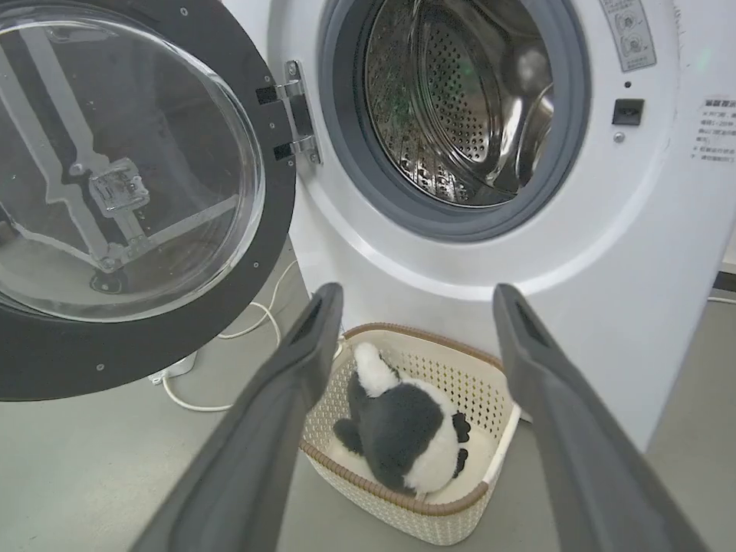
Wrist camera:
Estimate the distance between the camera and the spot at pixel (491,162). Report lengths in centimeters.
=> 76.4 centimeters
Could you work out the distance between the spot at pixel (353,397) and the spot at pixel (491,162)? Report lengths in centimeters.
=> 54.0 centimeters
Depth to the spot at pixel (668,249), please. Report lengths in centimeters.
=> 31.0 centimeters
The spot at pixel (101,484) is how far from the camera? Report lengths in centimeters.
=> 65.7 centimeters
Could you check which is nearer to the camera, the spot at pixel (630,405) or the spot at pixel (671,24)?
=> the spot at pixel (671,24)
